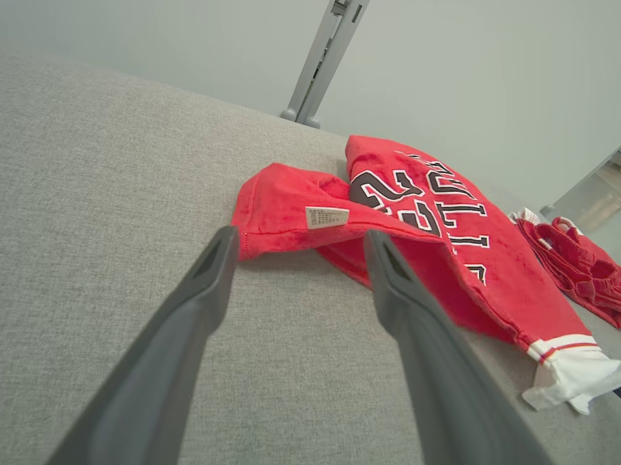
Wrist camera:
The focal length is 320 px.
Taking depth into account, the spot at pixel <409, 289> and the spot at pixel <95, 344> are 0.16 m apart.
The camera sees the spot at pixel <370, 417> at a depth of 0.20 m.
As the crow flies, the spot at pixel <90, 162> to the spot at pixel <35, 422> is 0.17 m.
Straight-line distance, the spot at pixel <471, 245> to the spot at pixel <127, 104>: 0.36 m.
The estimated depth of the spot at pixel <127, 104> from the camera is 0.29 m.
The depth of the spot at pixel <95, 344> is 0.15 m.
Given the spot at pixel <409, 289> and the spot at pixel <90, 162>, the farther one from the lens is the spot at pixel <90, 162>.
The z-distance from the camera to the spot at pixel <35, 422> is 0.13 m.
